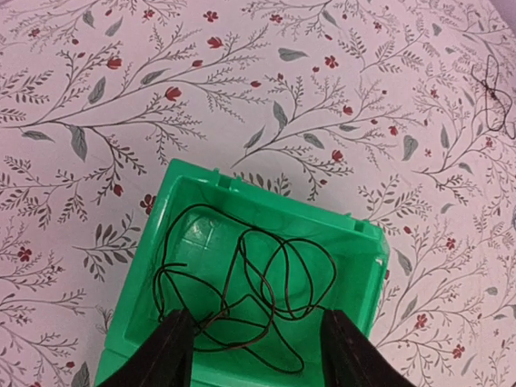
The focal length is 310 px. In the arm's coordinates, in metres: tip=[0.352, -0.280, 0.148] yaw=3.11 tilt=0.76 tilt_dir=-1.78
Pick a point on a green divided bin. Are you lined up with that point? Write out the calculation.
Green divided bin: at (203, 239)
Where the gripper would land if lowered straight down: (225, 287)
Offset right in the image ≈ -0.018 m
Offset up in the image ≈ 0.037 m
Image right, in the arm's axes = (cos(yaw), sin(yaw)) = (cos(3.11), sin(3.11)) = (-1.000, 0.032)
Image up, in the arm's axes = (-sin(yaw), cos(yaw)) = (-0.032, -1.000)
Move = offset right × image right + offset up × image up = -0.018 × (-1.000, 0.032) + 0.037 × (-0.032, -1.000) = (0.017, -0.038) m
Target = tip + move = (0.352, -0.280) + (0.017, -0.038) = (0.369, -0.318) m
Length of the move = √(0.017² + (-0.038)²) = 0.042 m
Lined up (within 0.02 m)? 0.042 ≥ 0.02, so no
